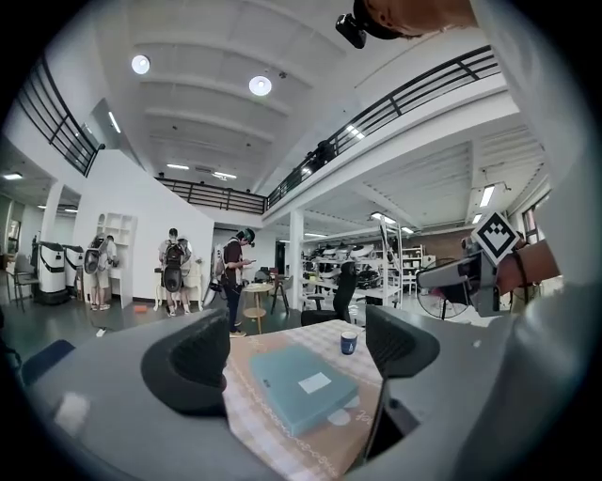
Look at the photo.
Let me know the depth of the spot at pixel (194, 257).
It's about 277.8 cm away.
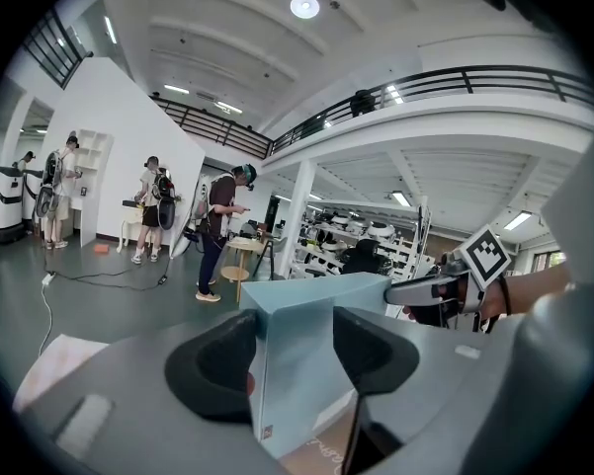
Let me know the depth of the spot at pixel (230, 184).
It's about 129.4 cm away.
